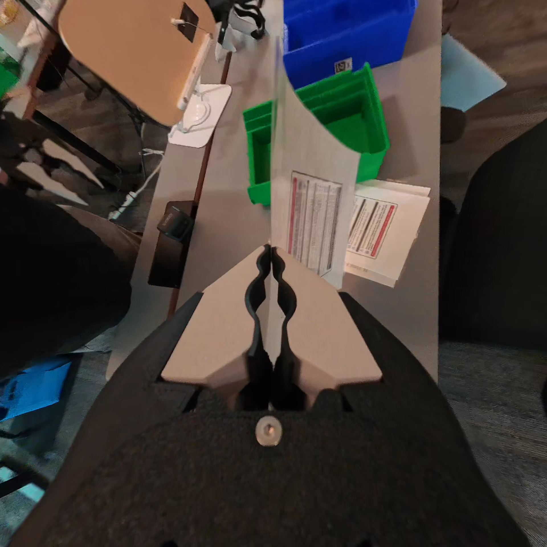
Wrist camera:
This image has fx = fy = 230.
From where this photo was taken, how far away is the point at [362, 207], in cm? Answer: 50.3 cm.
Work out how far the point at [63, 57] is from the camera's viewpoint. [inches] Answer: 53.3 in.
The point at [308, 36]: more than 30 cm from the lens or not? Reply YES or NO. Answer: YES.
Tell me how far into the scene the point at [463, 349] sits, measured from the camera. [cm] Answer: 103.4 cm.
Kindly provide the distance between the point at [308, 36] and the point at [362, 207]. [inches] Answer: 22.3 in.
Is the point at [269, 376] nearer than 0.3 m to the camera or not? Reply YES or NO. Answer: NO.
